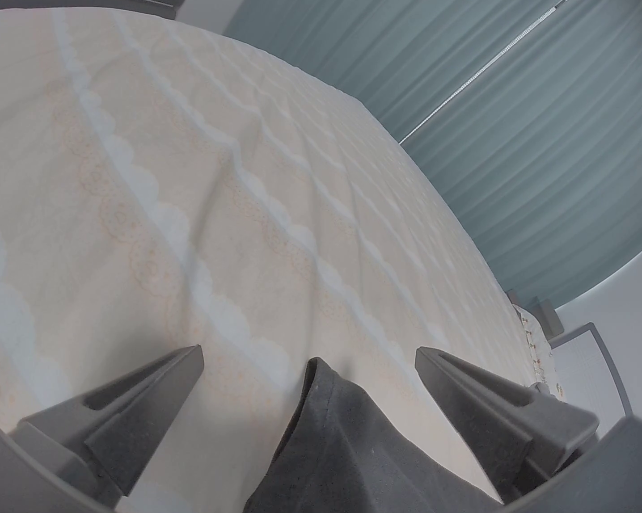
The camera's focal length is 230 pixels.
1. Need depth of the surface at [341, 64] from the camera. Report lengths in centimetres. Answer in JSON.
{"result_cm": 121.8}
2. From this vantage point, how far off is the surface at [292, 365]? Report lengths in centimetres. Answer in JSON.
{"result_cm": 11.0}
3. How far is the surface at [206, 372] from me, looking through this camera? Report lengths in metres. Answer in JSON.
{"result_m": 0.082}
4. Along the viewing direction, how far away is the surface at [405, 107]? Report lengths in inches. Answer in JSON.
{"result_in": 47.4}
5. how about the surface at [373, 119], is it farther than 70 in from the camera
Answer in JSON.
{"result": false}
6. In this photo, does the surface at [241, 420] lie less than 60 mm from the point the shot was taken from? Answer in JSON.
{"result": false}
